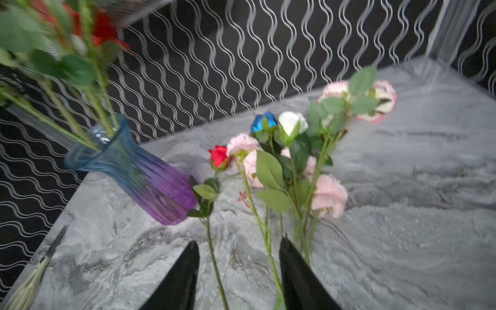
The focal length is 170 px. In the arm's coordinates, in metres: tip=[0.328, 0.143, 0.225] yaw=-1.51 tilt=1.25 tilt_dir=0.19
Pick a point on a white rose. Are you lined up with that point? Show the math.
White rose: at (290, 118)
Spot straight below the gripper: (294, 296)
Gap right in the picture ≈ 0.056 m (measured in the arm's xy plane; from this camera angle, the point appears left of the landing spot)
Gap up in the picture ≈ 0.230 m
Picture right, in the arm's axes = (cos(yaw), sin(yaw)) = (cos(-1.51), sin(-1.51)) = (0.061, -0.998)
Picture up, in the arm's axes = (-sin(yaw), cos(yaw)) = (0.998, 0.061)
Move = gap right × picture right + gap up × picture up = 0.056 × (0.061, -0.998) + 0.230 × (0.998, 0.061) = (0.233, -0.042) m
New position = tip + move = (0.328, 0.143) + (0.233, -0.042) = (0.561, 0.101) m
Distance to move = √(0.233² + (-0.042)²) = 0.237 m
Lined up (within 0.02 m)? 0.237 ≥ 0.02, so no
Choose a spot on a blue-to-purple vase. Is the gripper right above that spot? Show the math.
Blue-to-purple vase: at (157, 185)
Spot straight below the gripper: (294, 296)
Gap right in the picture ≈ -0.196 m
Gap up in the picture ≈ 0.146 m
Picture right, in the arm's axes = (cos(yaw), sin(yaw)) = (cos(-1.51), sin(-1.51)) = (0.061, -0.998)
Picture up, in the arm's axes = (-sin(yaw), cos(yaw)) = (0.998, 0.061)
Move = gap right × picture right + gap up × picture up = -0.196 × (0.061, -0.998) + 0.146 × (0.998, 0.061) = (0.134, 0.205) m
New position = tip + move = (0.328, 0.143) + (0.134, 0.205) = (0.462, 0.348) m
Distance to move = √(0.134² + 0.205²) = 0.245 m
Lined up (within 0.02 m)? 0.245 ≥ 0.02, so no
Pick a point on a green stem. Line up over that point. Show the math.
Green stem: at (209, 239)
Spot straight below the gripper: (294, 296)
Gap right in the picture ≈ -0.143 m
Gap up in the picture ≈ 0.086 m
Picture right, in the arm's axes = (cos(yaw), sin(yaw)) = (cos(-1.51), sin(-1.51)) = (0.061, -0.998)
Picture up, in the arm's axes = (-sin(yaw), cos(yaw)) = (0.998, 0.061)
Move = gap right × picture right + gap up × picture up = -0.143 × (0.061, -0.998) + 0.086 × (0.998, 0.061) = (0.077, 0.148) m
New position = tip + move = (0.328, 0.143) + (0.077, 0.148) = (0.405, 0.291) m
Distance to move = √(0.077² + 0.148²) = 0.167 m
Lined up before the move (within 0.02 m)? 0.167 ≥ 0.02, so no
